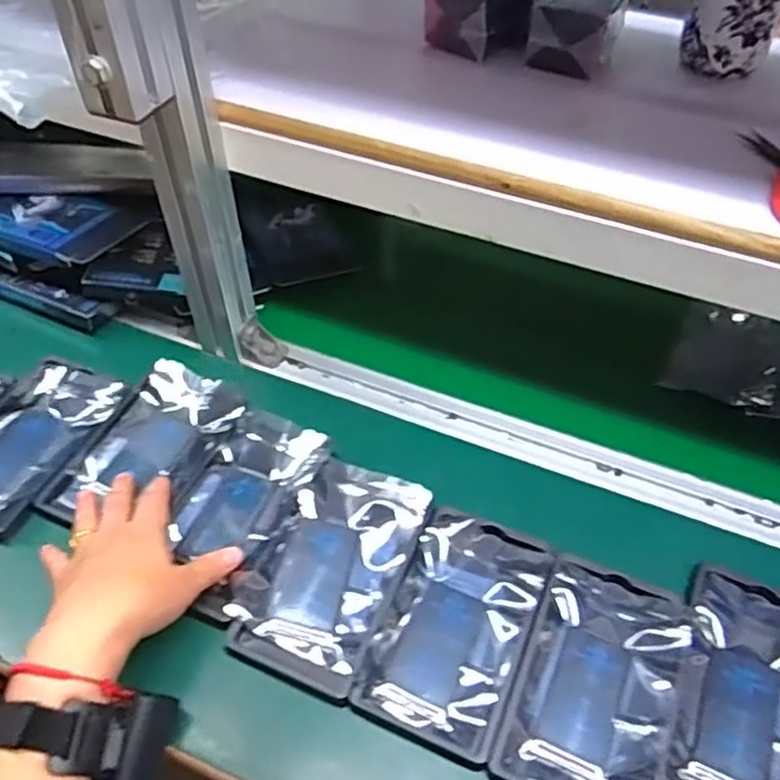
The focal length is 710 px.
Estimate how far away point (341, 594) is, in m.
0.496
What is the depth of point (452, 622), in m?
0.480
